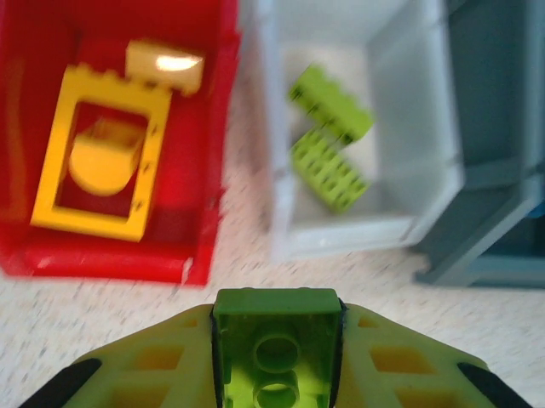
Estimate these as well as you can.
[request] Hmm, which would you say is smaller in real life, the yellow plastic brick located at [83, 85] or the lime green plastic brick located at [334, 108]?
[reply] the lime green plastic brick
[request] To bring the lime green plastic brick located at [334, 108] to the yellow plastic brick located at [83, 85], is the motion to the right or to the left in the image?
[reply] left
